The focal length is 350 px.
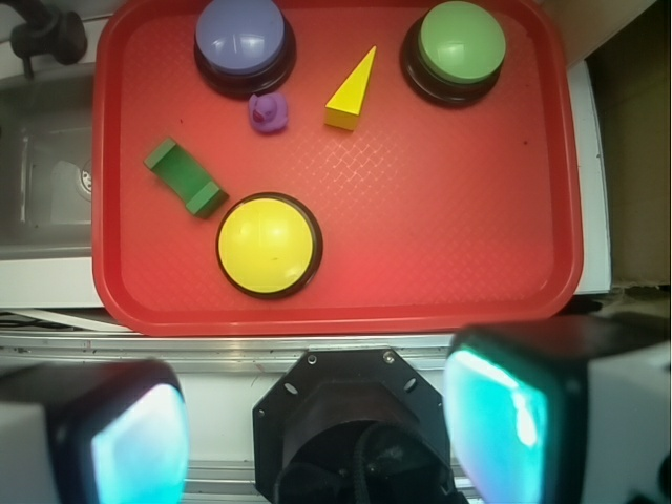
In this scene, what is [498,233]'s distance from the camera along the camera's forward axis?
0.941 ft

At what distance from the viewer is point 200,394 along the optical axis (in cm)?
28.3

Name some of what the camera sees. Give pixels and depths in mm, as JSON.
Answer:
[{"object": "yellow button", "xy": [269, 243], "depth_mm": 255}, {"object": "red tray", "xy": [453, 252], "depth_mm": 287}, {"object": "purple-blue button", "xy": [243, 40], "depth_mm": 257}, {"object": "pale green button", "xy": [459, 46], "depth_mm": 258}, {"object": "small dark green arch block", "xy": [184, 175], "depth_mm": 276}, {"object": "yellow wedge", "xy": [353, 89], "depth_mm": 258}]

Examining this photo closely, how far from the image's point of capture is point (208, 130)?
290mm

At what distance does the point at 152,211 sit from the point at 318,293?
0.514 ft

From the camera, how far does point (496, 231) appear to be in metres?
0.287

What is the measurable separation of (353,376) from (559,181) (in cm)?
23.8

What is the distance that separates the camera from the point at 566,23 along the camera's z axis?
0.271m

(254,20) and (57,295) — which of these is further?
(57,295)

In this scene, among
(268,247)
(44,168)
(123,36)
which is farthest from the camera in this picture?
(44,168)

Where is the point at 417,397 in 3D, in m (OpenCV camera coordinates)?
(0.075, 0.107, 0.261)

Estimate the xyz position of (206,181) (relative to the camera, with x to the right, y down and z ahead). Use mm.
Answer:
(-90, -60, 273)

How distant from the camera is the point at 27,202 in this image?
352 millimetres

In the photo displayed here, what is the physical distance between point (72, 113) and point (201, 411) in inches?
12.91

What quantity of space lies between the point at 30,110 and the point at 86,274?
20.3cm

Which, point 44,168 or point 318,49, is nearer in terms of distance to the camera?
point 318,49

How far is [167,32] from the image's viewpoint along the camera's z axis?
29.2cm

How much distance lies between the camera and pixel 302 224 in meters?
0.259
